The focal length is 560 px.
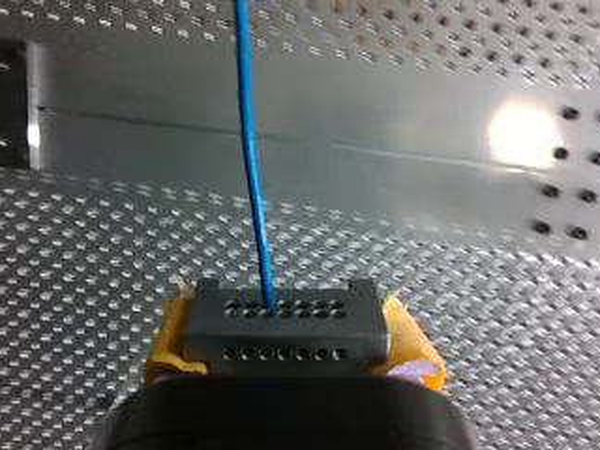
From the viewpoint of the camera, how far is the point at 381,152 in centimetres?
45.3

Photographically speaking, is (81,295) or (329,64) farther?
(81,295)

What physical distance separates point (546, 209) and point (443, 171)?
0.291ft

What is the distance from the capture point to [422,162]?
455 mm

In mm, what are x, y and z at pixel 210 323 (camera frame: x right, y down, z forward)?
(-18, 20, 115)

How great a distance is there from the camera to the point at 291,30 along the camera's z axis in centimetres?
43.0

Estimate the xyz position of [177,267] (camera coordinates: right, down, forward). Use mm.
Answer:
(-105, 36, 479)

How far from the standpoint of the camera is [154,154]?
1.490ft

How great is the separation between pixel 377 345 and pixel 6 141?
428 mm

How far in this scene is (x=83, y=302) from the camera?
1.600ft

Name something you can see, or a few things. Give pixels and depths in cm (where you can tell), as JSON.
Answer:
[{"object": "blue cable", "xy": [250, 160]}, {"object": "black connector", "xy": [285, 325], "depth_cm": 11.4}]

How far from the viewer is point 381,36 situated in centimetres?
43.1

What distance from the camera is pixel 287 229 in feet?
1.54

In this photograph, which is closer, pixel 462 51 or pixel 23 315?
pixel 462 51

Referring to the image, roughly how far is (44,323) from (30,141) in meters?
0.16

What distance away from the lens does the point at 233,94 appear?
1.450 feet

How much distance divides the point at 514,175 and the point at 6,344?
460mm

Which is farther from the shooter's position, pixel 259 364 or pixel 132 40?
pixel 132 40
